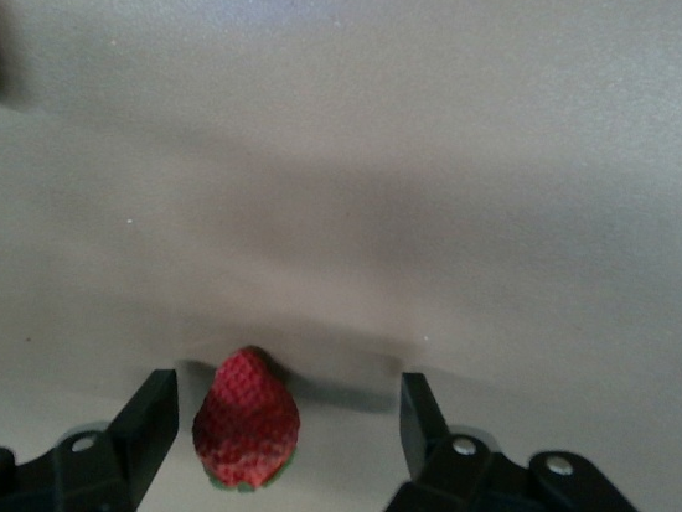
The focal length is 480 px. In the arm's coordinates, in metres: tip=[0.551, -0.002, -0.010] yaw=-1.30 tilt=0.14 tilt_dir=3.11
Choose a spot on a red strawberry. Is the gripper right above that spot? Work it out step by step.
Red strawberry: at (244, 430)
Spot straight below the gripper: (292, 391)
Gap right in the image ≈ -0.011 m
Gap up in the image ≈ 0.004 m
Image right, in the arm's axes = (cos(yaw), sin(yaw)) = (cos(-1.30), sin(-1.30)) = (0.267, -0.964)
Image up, in the arm's axes = (-sin(yaw), cos(yaw)) = (0.964, 0.267)
Move = gap right × image right + gap up × image up = -0.011 × (0.267, -0.964) + 0.004 × (0.964, 0.267) = (0.001, 0.012) m
New position = tip + move = (0.551, -0.002) + (0.001, 0.012) = (0.552, 0.010) m
Length of the move = √(0.001² + 0.012²) = 0.012 m
Lined up (within 0.02 m)? 0.012 < 0.02, so yes
